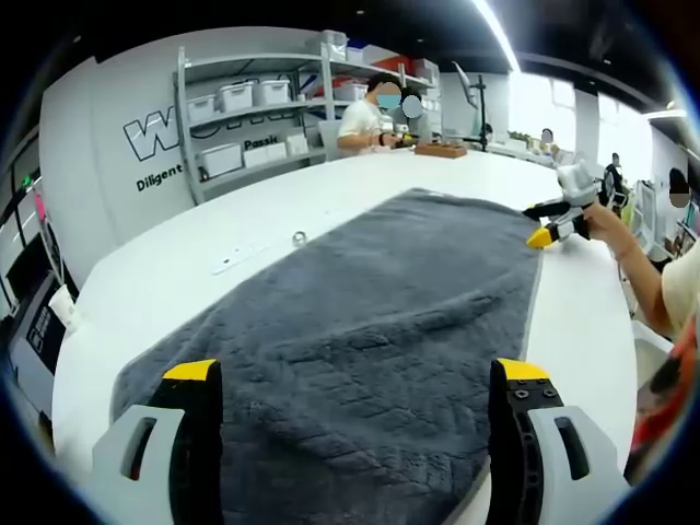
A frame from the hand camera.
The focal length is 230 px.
- Estimate how far from the lens pixel 359,441 is. In meters, please.
- 0.118 m from the camera.
- From the camera's point of view, which is nearer: pixel 205,171 or pixel 393,263?
- pixel 393,263
- What is the distance between the camera and pixel 336,220, in meters?
- It's 0.434 m away.
- Along the viewing direction, how far away is pixel 251,146, in meters?
- Close to 2.261 m.
- Tell me how far into the scene pixel 218,350 sits, measured from the camera. In meters, please.
- Roughly 0.181 m.
